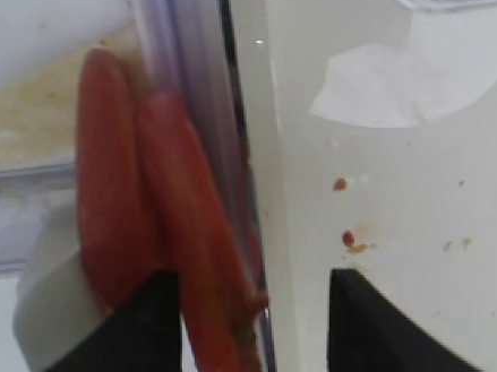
**Question:** Give me the fingertip distance to the thin red tomato slices @ (207, 266). (Unit: metres) Roughly is fine.
**Answer:** about 0.02 m

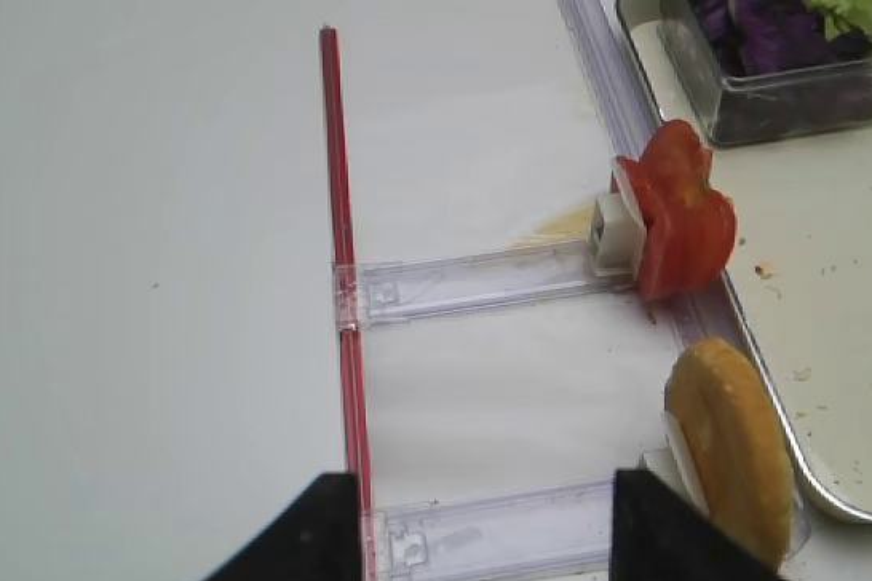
**Question:** Give me the fingertip distance to the tomato slices @ (681, 224). (Unit: metres) Roughly is fine.
**Answer:** about 0.27 m

